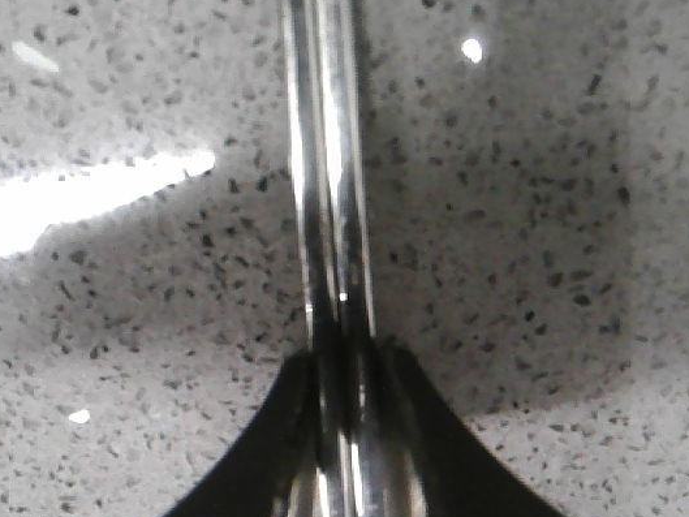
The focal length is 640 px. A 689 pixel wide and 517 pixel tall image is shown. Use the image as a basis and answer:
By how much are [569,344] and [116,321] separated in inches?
3.29

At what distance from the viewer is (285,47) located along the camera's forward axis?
9.8cm

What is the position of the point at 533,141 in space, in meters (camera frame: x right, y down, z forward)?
(0.032, -0.020, 0.107)

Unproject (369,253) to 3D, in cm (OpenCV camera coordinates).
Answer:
(0.4, -0.1, 11.2)

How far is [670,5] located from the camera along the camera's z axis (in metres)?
0.100

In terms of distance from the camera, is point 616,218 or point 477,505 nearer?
point 477,505

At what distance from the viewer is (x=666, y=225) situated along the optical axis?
0.115 metres

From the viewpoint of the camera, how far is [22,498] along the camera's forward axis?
0.127 metres

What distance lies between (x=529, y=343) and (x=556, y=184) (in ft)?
0.102

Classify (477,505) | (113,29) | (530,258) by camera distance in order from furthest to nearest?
(530,258)
(113,29)
(477,505)

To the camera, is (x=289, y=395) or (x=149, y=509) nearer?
(x=289, y=395)

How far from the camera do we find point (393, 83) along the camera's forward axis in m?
0.102

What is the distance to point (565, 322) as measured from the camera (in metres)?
0.121

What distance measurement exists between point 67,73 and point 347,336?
63 millimetres

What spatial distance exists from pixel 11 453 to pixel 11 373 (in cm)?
1.7

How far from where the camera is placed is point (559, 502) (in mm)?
138

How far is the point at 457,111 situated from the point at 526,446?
2.75 inches

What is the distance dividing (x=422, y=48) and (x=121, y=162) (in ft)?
0.169

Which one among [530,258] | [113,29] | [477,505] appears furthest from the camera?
[530,258]

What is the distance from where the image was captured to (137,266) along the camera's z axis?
111 millimetres

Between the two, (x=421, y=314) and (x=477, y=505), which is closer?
(x=477, y=505)

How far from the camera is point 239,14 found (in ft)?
0.315

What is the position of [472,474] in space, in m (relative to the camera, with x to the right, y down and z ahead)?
(0.015, 0.025, 0.077)
